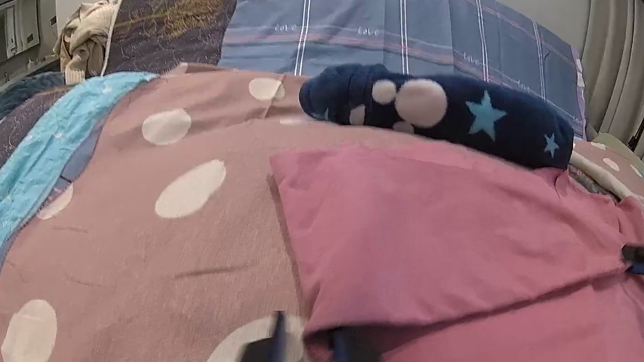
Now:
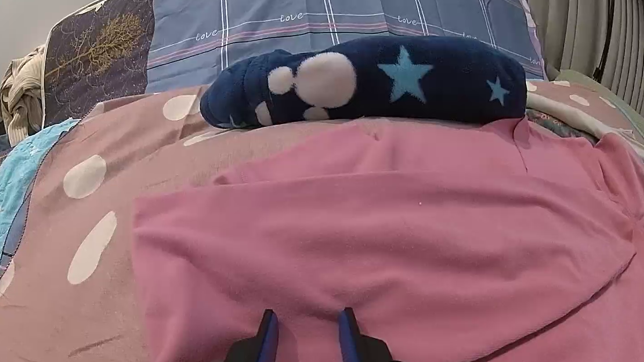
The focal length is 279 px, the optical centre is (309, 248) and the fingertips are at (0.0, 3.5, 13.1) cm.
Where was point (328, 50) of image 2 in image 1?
[428, 77]
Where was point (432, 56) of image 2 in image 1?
[507, 104]
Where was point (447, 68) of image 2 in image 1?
[517, 118]
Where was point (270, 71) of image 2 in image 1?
[376, 81]
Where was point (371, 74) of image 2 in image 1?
[459, 107]
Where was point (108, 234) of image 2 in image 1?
[217, 179]
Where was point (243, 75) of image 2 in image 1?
[350, 78]
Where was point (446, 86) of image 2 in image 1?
[514, 131]
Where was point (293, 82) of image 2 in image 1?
[395, 96]
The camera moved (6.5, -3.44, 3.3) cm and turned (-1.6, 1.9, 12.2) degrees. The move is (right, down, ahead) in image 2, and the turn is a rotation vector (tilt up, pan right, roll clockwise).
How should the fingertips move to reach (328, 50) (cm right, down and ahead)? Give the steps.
Match in image 1: (428, 77)
Lens distortion: too large to triangulate
Estimated depth ~ 22.6 cm
Right of the camera ~ 1.9 cm
Down from the camera ~ -19.7 cm
Offset = (right, down, depth) - fingertips = (1.9, -19.7, 22.6) - (0.0, 3.5, 13.1) = (1.9, -23.2, 9.5) cm
Is that point where the fingertips would close? no
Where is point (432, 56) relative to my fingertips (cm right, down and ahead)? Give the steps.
Match in image 1: (507, 104)
Lens distortion: too large to triangulate
Estimated depth ~ 19.8 cm
Right of the camera ~ 11.7 cm
Down from the camera ~ -18.2 cm
Offset = (right, down, depth) - fingertips = (11.7, -18.2, 19.8) - (0.0, 3.5, 13.1) = (11.7, -21.7, 6.7) cm
Is that point where the fingertips would close? no
